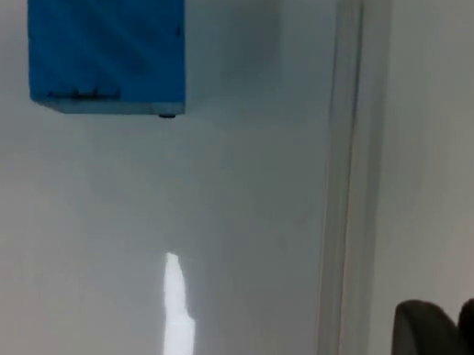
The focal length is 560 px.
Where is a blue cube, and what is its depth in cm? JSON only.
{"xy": [107, 31], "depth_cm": 18.6}
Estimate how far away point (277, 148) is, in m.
0.240
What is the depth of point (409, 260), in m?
0.246
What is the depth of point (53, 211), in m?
0.235
